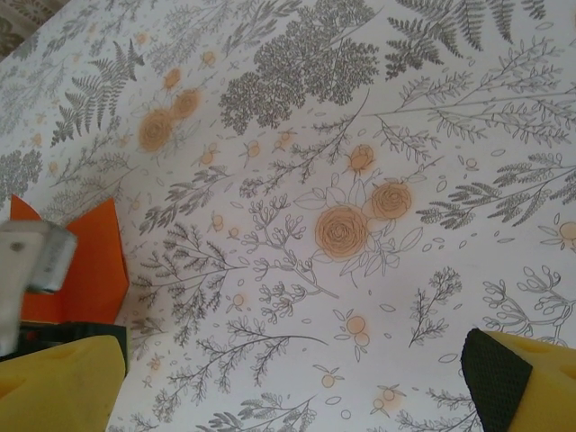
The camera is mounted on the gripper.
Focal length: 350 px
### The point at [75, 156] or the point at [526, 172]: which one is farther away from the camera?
The point at [75, 156] is more distant.

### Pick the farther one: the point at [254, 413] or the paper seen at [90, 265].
The paper seen at [90, 265] is further.

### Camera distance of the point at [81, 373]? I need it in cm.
Roughly 7.6 cm.

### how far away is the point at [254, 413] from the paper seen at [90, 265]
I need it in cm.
Roughly 21.9 cm in a straight line.

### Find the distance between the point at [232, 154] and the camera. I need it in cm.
It's about 30.8 cm away.

